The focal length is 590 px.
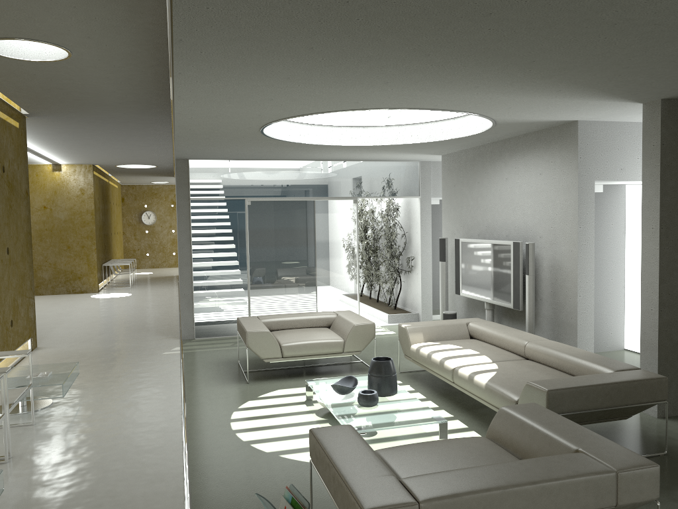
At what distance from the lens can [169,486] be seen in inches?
154

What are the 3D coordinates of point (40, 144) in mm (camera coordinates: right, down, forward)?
(-5657, -2091, 11136)

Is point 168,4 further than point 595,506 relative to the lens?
Yes

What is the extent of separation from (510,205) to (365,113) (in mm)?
2093

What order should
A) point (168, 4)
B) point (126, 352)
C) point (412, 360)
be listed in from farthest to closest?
1. point (126, 352)
2. point (412, 360)
3. point (168, 4)

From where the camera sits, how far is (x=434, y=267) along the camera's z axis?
10085mm

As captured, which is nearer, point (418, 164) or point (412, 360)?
point (412, 360)

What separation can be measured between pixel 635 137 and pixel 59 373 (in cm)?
629

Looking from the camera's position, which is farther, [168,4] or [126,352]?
[126,352]

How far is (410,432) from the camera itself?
4.82 meters

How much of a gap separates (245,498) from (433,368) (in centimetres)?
253

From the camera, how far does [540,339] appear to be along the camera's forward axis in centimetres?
560

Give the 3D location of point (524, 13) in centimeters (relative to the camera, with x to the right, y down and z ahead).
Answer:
(87, -113, 276)

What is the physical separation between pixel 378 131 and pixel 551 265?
2698 millimetres

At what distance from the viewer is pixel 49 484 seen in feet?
13.0

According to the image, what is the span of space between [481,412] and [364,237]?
22.4 ft

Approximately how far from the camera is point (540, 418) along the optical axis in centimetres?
340

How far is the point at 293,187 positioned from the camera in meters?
9.17

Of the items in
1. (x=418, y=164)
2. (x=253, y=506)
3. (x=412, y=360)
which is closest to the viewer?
(x=253, y=506)

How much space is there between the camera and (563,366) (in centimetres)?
495

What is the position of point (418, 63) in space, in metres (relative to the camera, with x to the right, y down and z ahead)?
(0.49, -1.18, 3.63)

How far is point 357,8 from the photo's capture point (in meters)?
2.65

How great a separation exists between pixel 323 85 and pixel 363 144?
334 centimetres
